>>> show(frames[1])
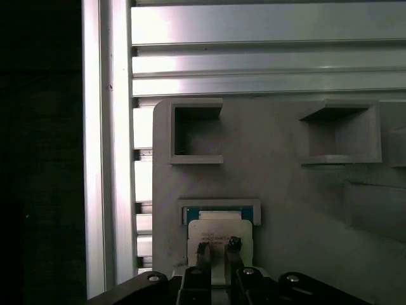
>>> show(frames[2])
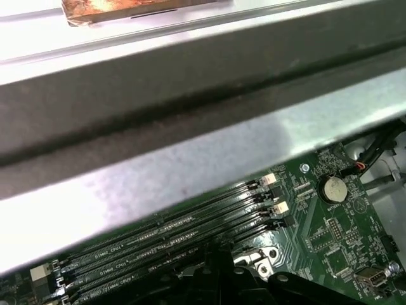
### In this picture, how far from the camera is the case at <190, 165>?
2.9 cm

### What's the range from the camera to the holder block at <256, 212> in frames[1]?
17.0 cm

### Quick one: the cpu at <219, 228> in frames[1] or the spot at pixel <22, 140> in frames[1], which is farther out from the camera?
the spot at pixel <22, 140> in frames[1]

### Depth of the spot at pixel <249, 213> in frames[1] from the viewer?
17.0 cm

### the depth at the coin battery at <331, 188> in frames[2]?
19.2 cm

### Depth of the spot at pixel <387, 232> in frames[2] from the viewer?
21.3 cm

